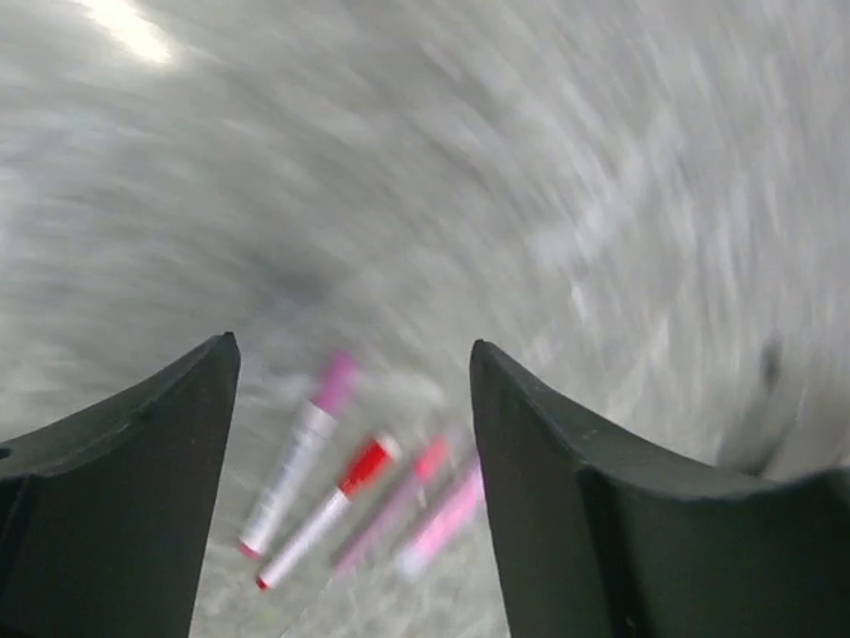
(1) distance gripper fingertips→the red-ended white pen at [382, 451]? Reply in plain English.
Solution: From the fingertips, the distance to the red-ended white pen at [382, 451] comes to 0.211 m.
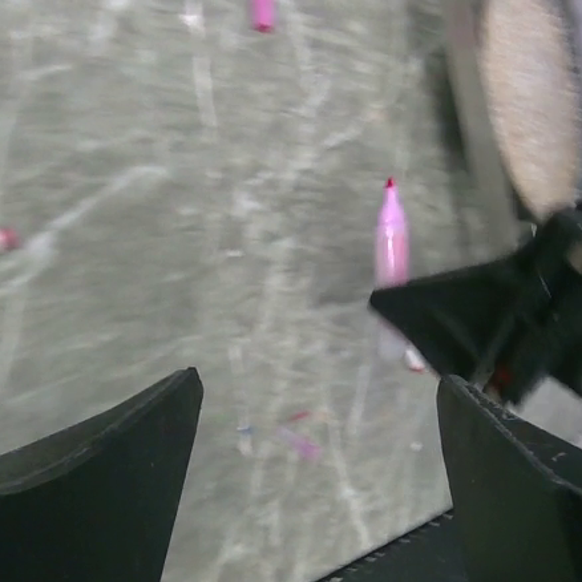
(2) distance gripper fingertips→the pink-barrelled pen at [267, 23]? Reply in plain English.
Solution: From the fingertips, the distance to the pink-barrelled pen at [267, 23] comes to 0.337 m.
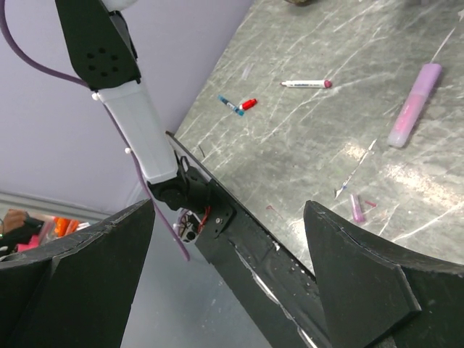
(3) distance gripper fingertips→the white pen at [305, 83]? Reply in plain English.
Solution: From the fingertips, the distance to the white pen at [305, 83] comes to 0.439 m.
